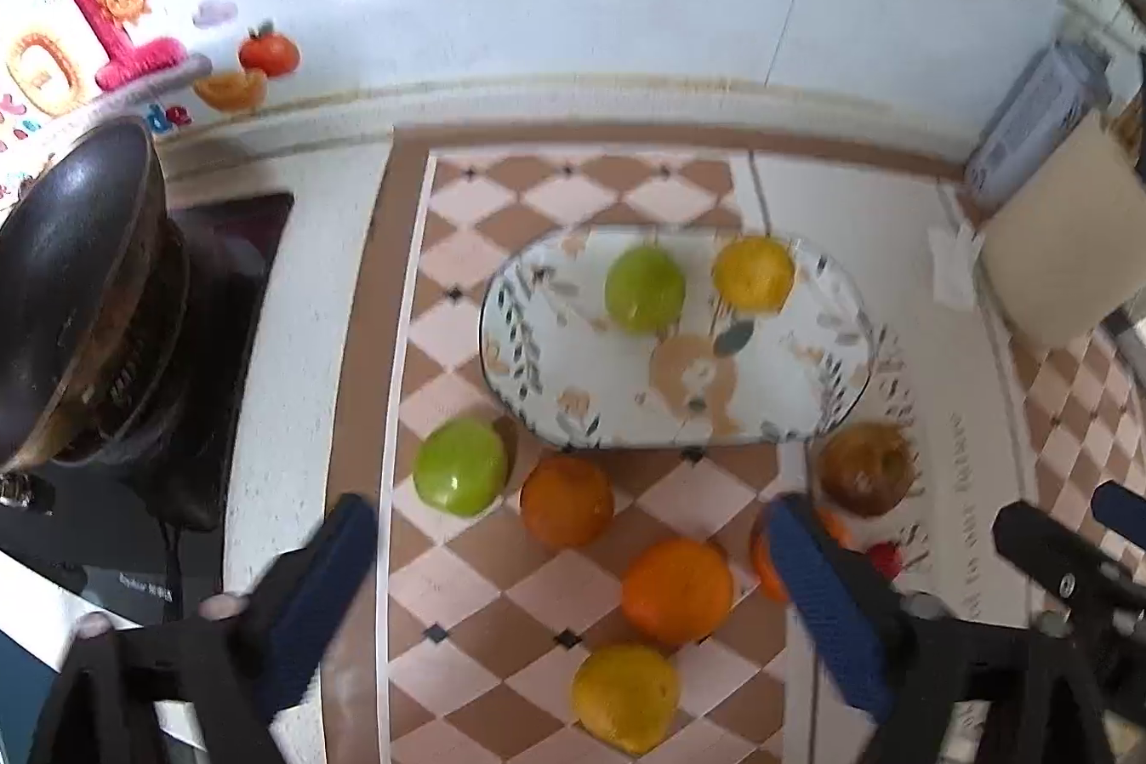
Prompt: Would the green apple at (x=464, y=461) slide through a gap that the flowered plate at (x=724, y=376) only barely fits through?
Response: Yes

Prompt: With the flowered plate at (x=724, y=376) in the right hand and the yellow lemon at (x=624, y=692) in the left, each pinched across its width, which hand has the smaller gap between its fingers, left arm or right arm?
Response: Left arm

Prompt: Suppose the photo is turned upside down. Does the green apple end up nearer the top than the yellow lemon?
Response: No

